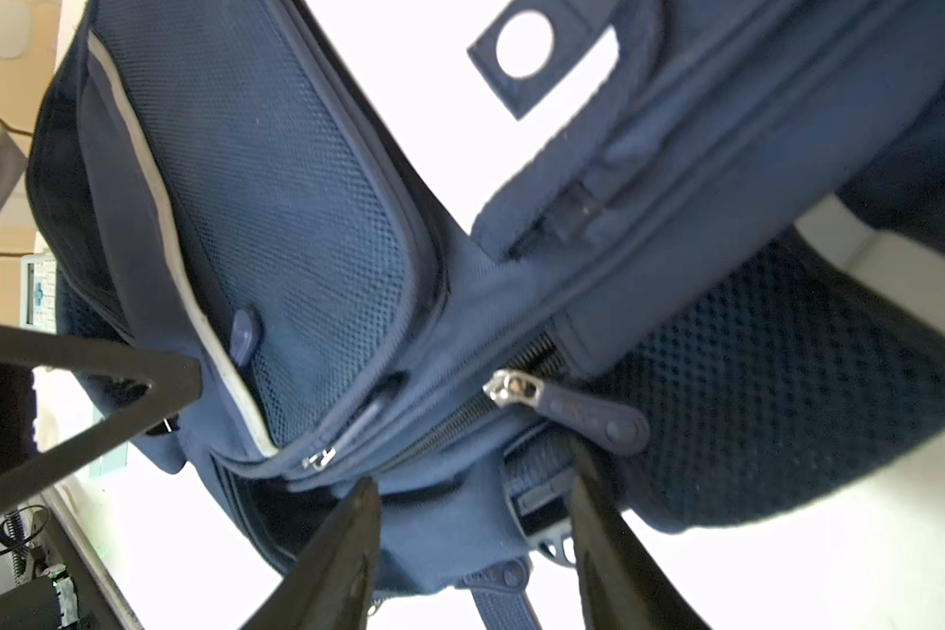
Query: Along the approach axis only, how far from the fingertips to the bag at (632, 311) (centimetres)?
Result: I'd say 2.2 centimetres.
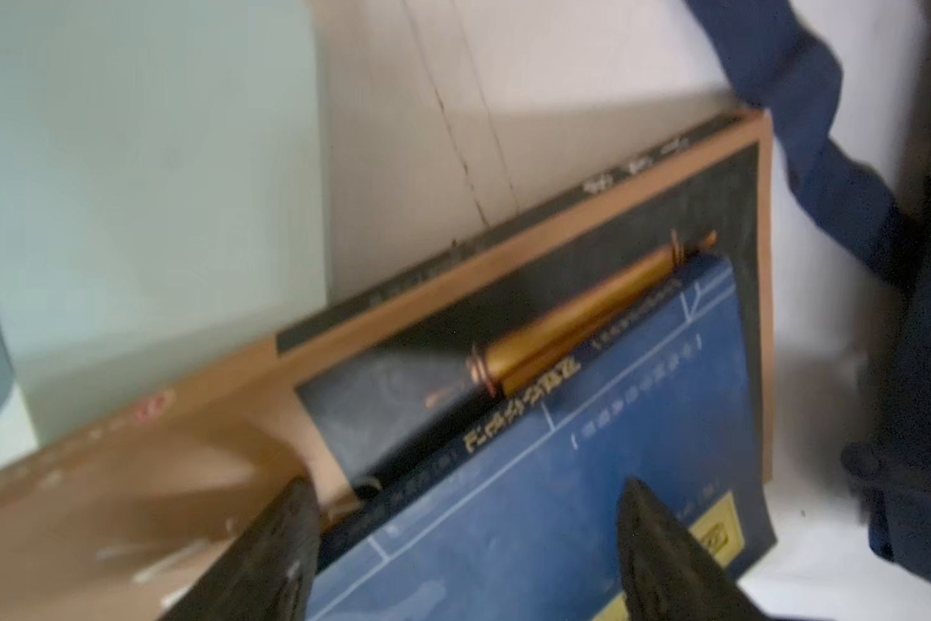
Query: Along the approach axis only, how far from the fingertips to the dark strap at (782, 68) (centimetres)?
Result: I'd say 7.3 centimetres.
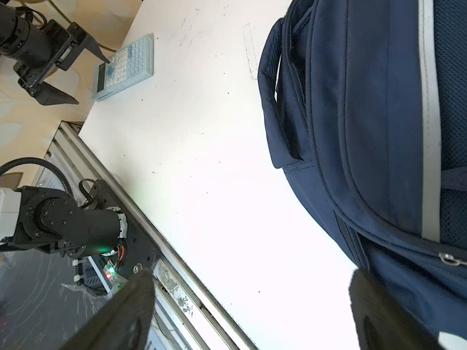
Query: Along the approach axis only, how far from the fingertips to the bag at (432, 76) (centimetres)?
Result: I'd say 10.5 centimetres.
